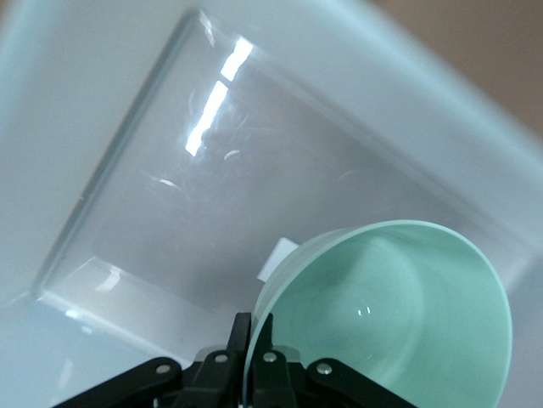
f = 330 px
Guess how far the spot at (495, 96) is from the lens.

21.0 cm.

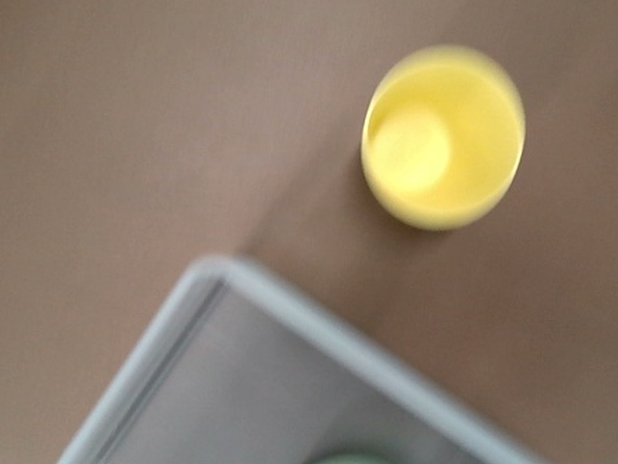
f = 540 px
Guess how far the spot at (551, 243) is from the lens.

33.2 cm.

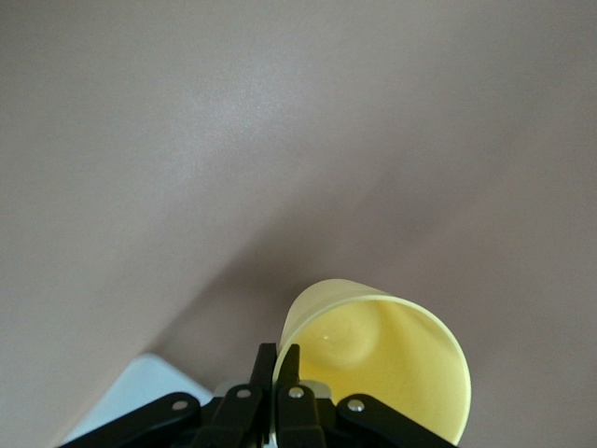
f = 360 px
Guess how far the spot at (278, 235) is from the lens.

25.7 cm.

